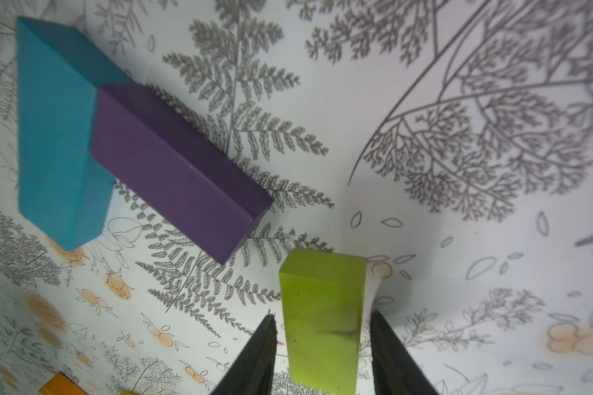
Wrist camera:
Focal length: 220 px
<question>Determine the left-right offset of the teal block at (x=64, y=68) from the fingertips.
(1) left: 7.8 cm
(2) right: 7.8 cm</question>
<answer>(1) left: 7.8 cm</answer>
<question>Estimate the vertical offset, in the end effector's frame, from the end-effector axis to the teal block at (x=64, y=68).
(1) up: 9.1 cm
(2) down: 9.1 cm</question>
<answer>(1) up: 9.1 cm</answer>
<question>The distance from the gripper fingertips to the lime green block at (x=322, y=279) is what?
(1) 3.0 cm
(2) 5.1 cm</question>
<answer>(1) 3.0 cm</answer>
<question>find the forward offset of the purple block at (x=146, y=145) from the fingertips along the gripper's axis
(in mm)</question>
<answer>7 mm</answer>
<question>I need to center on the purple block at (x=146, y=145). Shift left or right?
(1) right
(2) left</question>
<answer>(2) left</answer>
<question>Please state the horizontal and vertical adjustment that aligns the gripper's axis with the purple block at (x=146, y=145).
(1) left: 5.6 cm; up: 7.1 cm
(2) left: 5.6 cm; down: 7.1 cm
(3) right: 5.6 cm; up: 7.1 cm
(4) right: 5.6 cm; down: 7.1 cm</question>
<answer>(1) left: 5.6 cm; up: 7.1 cm</answer>
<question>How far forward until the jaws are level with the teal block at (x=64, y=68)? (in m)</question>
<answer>0.014 m</answer>
